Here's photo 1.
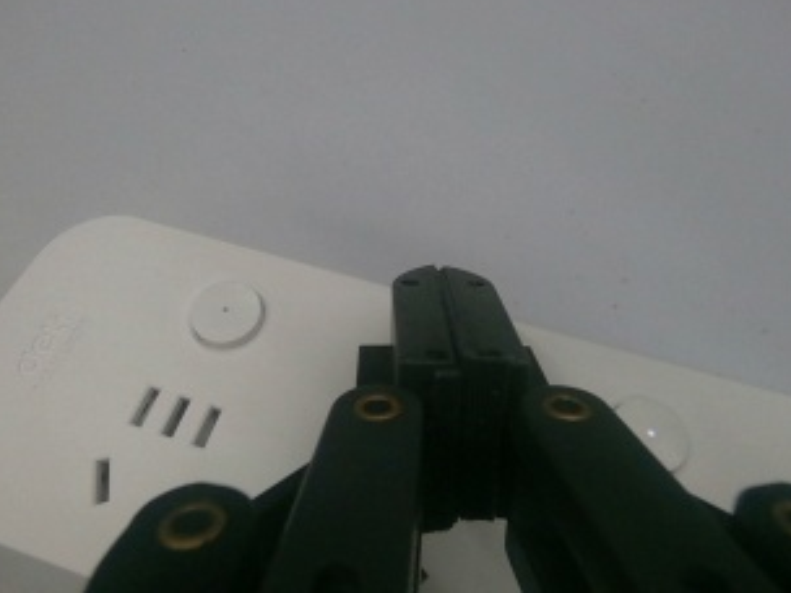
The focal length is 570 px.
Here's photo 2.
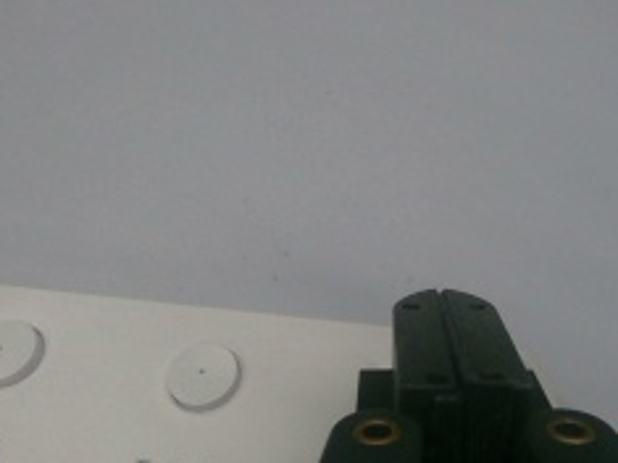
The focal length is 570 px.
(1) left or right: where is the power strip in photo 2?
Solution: left
